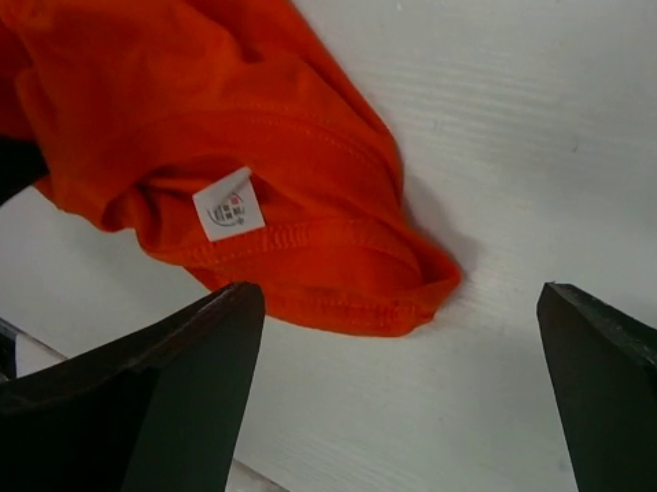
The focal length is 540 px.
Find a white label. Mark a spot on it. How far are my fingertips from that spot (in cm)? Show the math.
Where the fingertips would meet: at (398, 295), depth ≈ 14.9 cm
White label: at (228, 208), depth ≈ 23.4 cm
Ahead = object depth - fingertip depth = 23.4 - 14.9 = 8.5 cm
Right of the fingertips ≈ -7.4 cm
Down from the fingertips ≈ -2.5 cm
Straight-line distance = sqrt(ahead^2 + right^2 + down^2) = sqrt(8.5^2 + (-7.4)^2 + (-2.5)^2) = 11.5 cm
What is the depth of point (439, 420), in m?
0.243
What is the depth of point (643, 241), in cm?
18.9
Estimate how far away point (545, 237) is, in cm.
20.4
